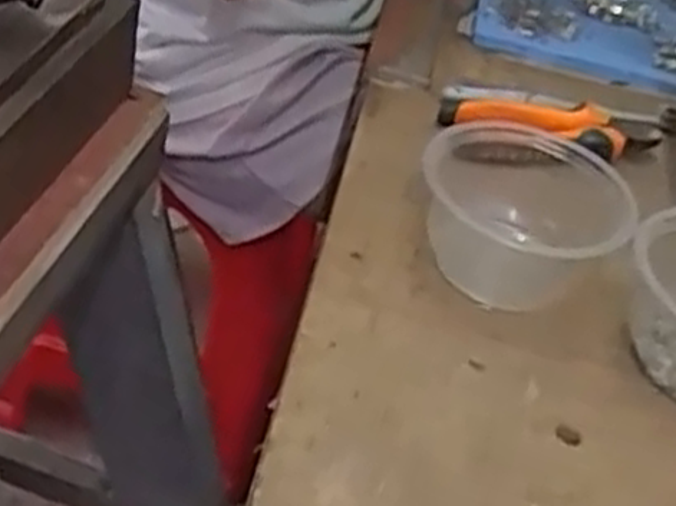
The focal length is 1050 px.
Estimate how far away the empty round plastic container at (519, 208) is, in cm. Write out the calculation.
Opposite edges: (426, 216), (639, 216)
True size ≈ 12.2 cm
Apparent size = 639 - 426 = 213 px
Depth = focal length × true size / apparent size = 1050 × 12.2 / 213 = 60.1 cm
